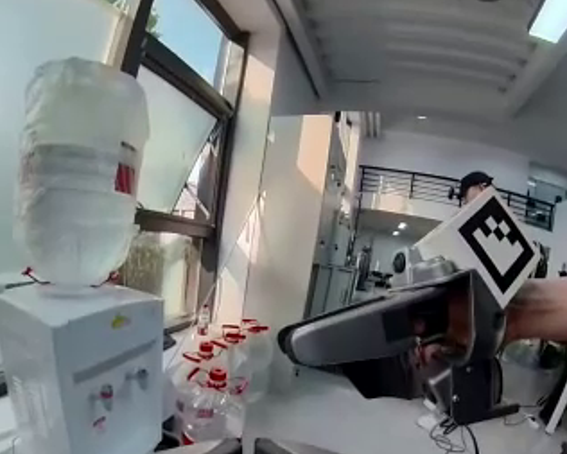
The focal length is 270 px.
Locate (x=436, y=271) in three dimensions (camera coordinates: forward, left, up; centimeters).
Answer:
(18.9, -11.3, -2.8)

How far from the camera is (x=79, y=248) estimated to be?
1.409ft

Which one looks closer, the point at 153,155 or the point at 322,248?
the point at 153,155

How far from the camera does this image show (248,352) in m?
1.389

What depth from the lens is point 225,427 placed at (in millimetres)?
859

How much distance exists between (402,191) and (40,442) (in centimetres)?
838.2

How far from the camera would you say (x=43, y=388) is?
0.321 metres

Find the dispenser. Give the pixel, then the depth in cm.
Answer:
(87, 379), 36.7 cm

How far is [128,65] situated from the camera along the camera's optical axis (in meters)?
1.075

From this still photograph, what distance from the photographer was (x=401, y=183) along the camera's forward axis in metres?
7.659

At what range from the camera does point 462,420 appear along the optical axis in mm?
152

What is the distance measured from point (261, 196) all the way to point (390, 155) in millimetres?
6820

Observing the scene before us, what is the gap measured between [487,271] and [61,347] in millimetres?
548

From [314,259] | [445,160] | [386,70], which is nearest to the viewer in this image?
[314,259]

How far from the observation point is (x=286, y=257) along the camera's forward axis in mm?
1739

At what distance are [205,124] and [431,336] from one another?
1.915 m

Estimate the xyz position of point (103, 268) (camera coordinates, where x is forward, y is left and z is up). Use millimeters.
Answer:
(482, 367, -68)

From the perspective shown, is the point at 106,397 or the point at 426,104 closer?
the point at 106,397
